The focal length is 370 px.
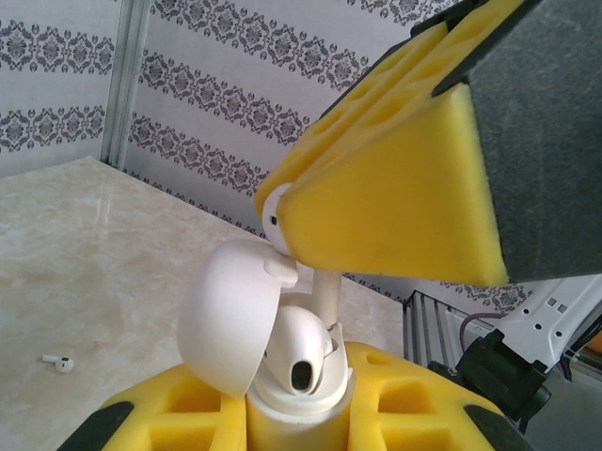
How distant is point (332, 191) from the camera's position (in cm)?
6.6

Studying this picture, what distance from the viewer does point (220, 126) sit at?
75.7 centimetres

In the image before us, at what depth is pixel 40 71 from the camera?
599 mm

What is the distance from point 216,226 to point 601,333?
0.827 metres

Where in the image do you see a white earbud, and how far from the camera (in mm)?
[274, 211], 78 mm

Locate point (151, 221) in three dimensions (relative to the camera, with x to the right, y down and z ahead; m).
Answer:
(-0.249, -0.013, 0.645)

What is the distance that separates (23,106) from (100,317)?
0.405 metres

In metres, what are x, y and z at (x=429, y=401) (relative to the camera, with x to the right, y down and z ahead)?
(0.023, 0.030, 0.064)

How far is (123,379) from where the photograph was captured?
37.4 centimetres

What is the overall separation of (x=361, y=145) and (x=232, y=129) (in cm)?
72.7

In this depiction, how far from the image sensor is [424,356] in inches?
23.12

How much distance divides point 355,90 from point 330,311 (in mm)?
60

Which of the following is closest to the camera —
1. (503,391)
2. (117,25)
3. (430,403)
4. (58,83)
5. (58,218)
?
(430,403)

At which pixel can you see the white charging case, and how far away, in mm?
(291, 398), 61 mm

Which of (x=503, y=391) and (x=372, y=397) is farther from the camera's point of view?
(x=503, y=391)

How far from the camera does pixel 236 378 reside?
0.060 metres

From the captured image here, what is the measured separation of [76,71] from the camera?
26.13 inches

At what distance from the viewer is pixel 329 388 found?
62 millimetres

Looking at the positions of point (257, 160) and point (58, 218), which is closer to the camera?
point (58, 218)
